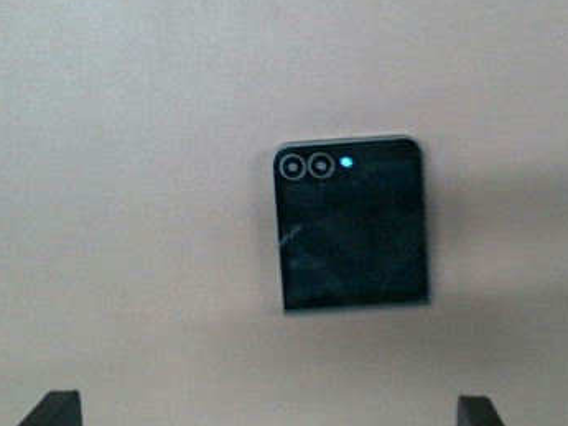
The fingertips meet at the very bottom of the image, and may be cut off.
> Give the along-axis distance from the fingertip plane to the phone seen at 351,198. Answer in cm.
14.9
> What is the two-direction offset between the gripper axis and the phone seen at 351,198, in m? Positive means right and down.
[0.029, -0.034]
